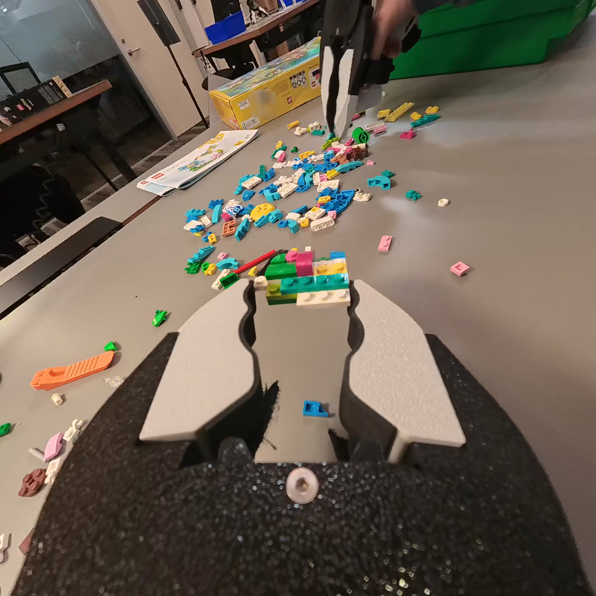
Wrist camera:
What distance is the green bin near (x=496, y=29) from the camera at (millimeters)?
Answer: Roughly 355 millimeters
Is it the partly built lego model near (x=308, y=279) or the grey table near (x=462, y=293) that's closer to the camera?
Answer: The partly built lego model
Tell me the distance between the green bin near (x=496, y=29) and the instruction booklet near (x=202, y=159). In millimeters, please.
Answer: Roughly 477 millimeters
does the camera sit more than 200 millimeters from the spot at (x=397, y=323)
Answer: Nope
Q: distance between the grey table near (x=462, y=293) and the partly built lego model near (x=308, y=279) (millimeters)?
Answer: Roughly 118 millimeters
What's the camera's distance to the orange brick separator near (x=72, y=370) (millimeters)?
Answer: Roughly 234 millimeters
